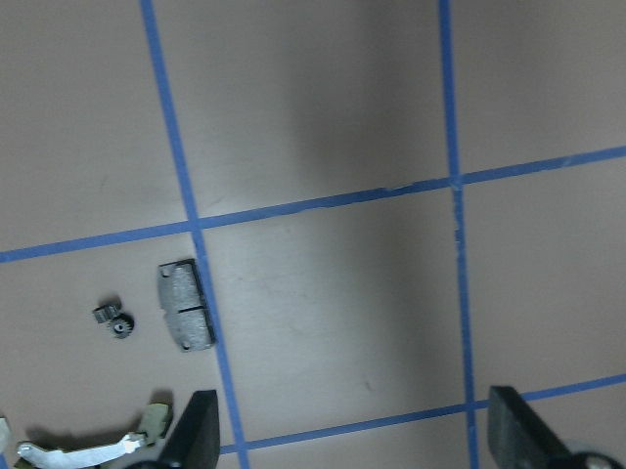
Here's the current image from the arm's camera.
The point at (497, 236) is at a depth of 0.431 metres.
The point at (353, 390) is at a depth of 0.461 metres.
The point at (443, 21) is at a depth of 0.382 metres.
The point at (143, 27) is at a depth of 0.369 metres.
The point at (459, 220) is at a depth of 0.425 metres.
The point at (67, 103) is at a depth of 0.379 metres.
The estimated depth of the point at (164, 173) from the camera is 0.398 metres.
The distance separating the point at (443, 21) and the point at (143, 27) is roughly 0.249 metres.
